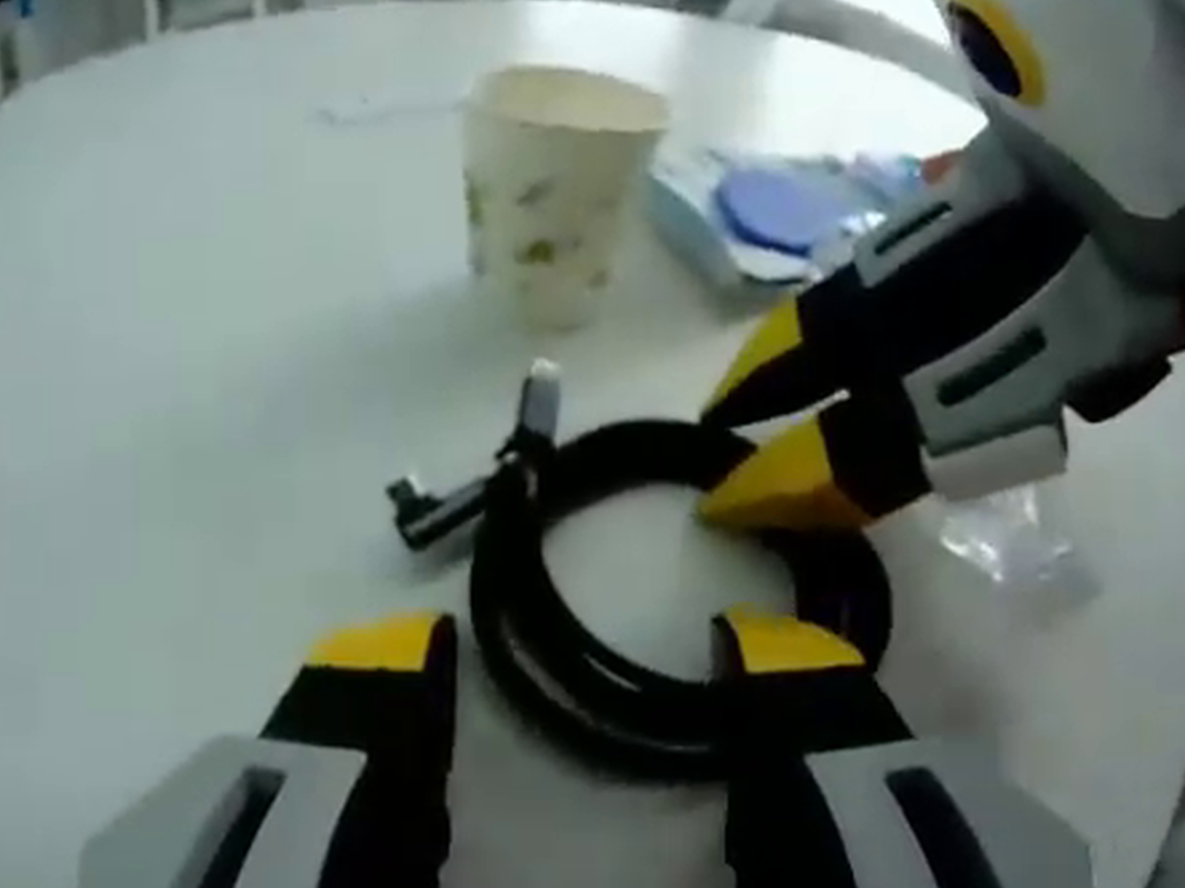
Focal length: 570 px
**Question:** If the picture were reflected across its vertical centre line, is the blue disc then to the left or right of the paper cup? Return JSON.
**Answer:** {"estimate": "left"}

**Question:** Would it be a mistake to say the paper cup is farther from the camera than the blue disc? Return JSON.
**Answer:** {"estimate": "yes"}

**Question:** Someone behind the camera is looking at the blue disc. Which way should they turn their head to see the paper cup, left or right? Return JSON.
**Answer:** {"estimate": "left"}

